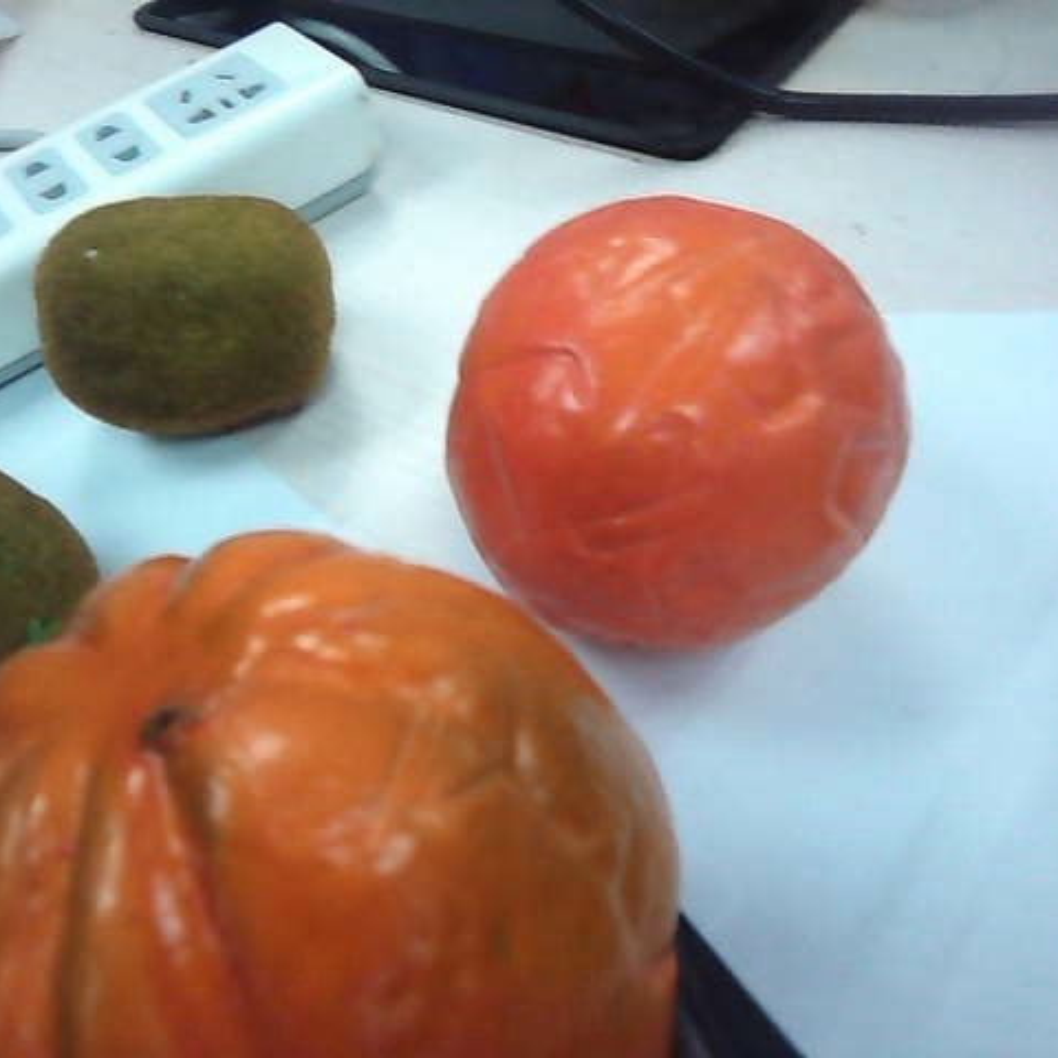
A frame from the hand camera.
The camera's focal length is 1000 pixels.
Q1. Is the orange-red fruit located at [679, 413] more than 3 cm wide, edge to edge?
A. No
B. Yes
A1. B. Yes

